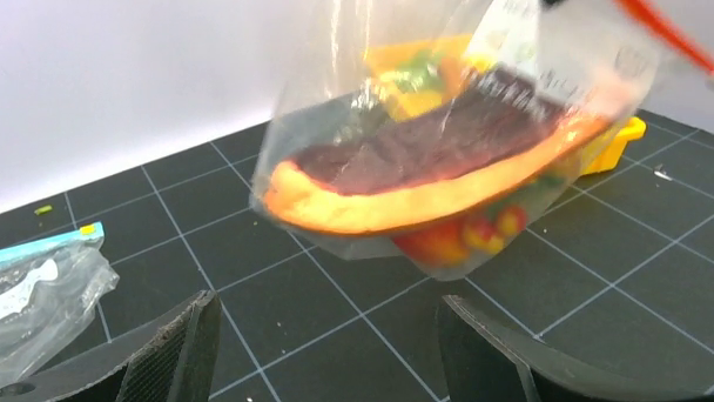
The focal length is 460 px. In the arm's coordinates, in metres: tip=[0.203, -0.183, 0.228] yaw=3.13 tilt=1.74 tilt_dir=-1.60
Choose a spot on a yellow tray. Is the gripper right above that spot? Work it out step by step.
Yellow tray: at (383, 60)
Where the gripper would land: below the picture
Gap right in the picture ≈ 0.035 m
Gap up in the picture ≈ 0.196 m
Picture right, in the arm's axes = (cos(yaw), sin(yaw)) = (cos(3.13), sin(3.13)) = (-1.000, 0.012)
Picture up, in the arm's axes = (-sin(yaw), cos(yaw)) = (-0.012, -1.000)
Move = gap right × picture right + gap up × picture up = 0.035 × (-1.000, 0.012) + 0.196 × (-0.012, -1.000) = (-0.037, -0.196) m
Goal = tip + move = (0.203, -0.183) + (-0.037, -0.196) = (0.166, -0.379) m
Length of the move = √((-0.037)² + (-0.196)²) = 0.199 m
Lined up (within 0.02 m)? 0.199 ≥ 0.02, so no
